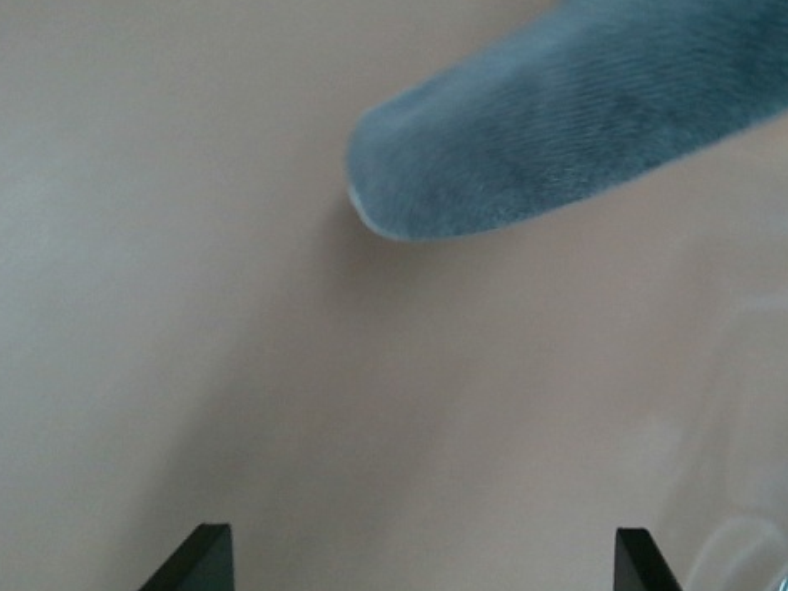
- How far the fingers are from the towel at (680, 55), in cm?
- About 18.7 cm.
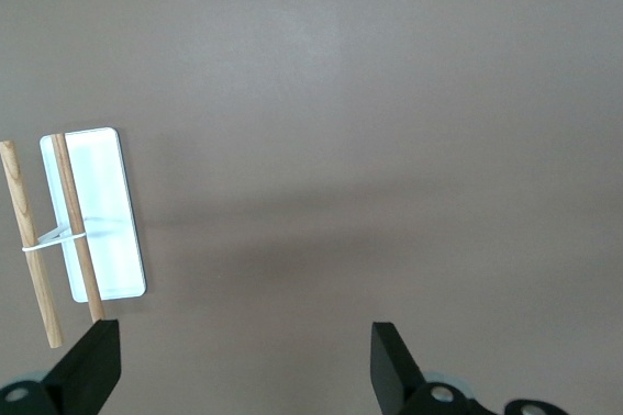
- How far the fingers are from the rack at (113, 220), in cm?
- About 41.7 cm.
